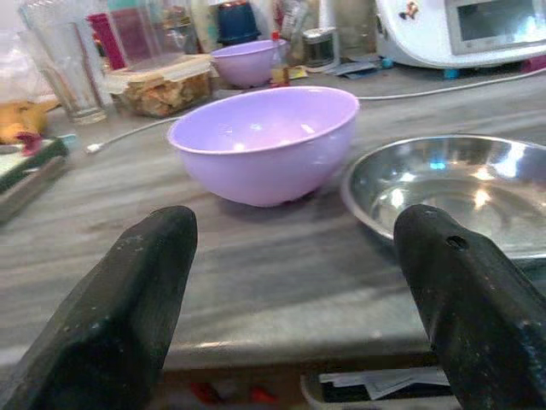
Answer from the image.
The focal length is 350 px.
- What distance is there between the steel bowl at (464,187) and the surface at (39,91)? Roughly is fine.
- 26 in
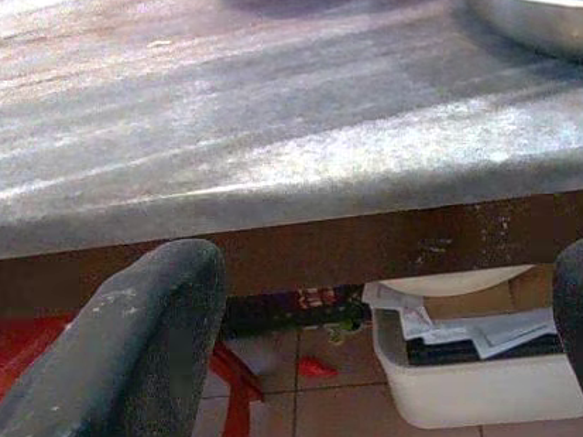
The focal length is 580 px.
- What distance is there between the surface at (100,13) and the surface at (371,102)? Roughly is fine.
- 6 in
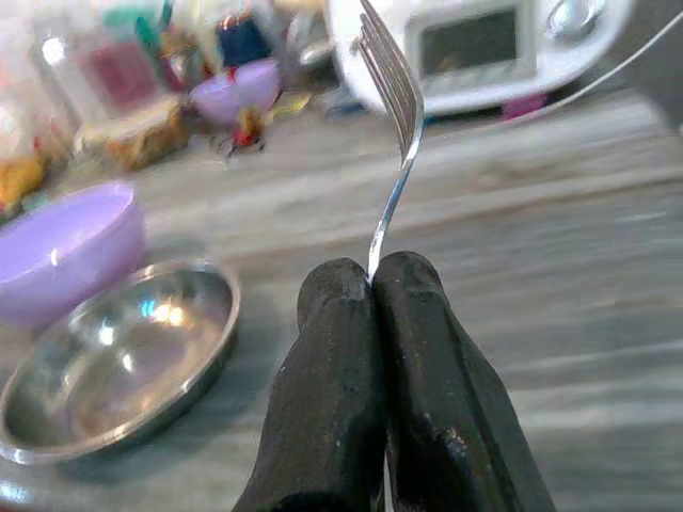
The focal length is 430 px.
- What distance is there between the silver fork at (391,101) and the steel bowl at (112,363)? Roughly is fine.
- 10 in
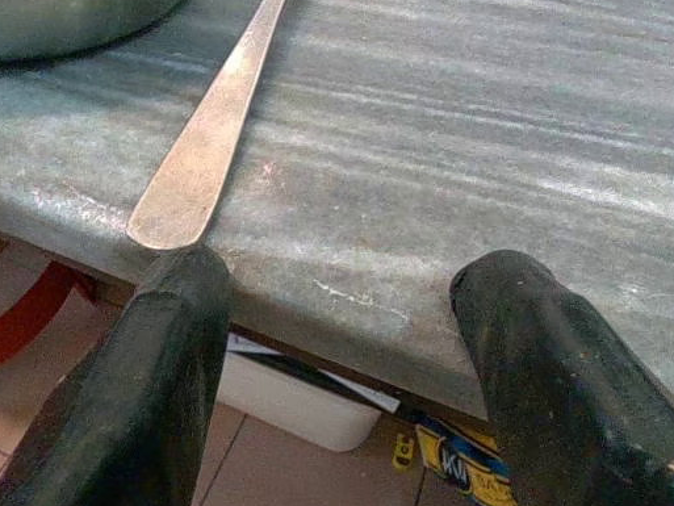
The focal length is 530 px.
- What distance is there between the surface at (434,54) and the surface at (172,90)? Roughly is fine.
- 3 in
